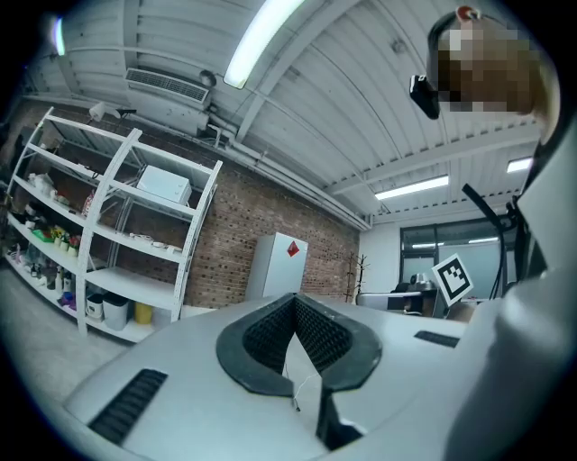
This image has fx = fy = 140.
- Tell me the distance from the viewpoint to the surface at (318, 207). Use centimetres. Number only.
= 293.5
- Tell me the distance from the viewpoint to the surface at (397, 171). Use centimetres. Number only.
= 164.2
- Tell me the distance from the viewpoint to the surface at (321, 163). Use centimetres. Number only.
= 217.0
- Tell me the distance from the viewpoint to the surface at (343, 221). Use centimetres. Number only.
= 346.4
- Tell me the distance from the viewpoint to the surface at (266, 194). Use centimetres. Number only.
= 222.0
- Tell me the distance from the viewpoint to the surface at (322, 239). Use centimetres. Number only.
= 289.1
